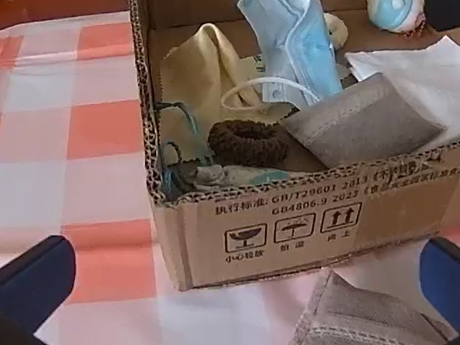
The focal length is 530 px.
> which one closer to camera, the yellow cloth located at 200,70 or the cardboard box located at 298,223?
The cardboard box is closer.
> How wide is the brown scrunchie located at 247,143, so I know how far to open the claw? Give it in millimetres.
Approximately 47 millimetres.
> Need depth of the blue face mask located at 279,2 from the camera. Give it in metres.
Roughly 0.349 metres.
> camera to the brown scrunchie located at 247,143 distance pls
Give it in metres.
Estimated at 0.301 metres.
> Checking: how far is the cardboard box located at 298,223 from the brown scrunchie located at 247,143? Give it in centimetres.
Estimated: 6.6 centimetres.
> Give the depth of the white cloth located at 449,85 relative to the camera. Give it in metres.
Somewhere near 0.358 metres.
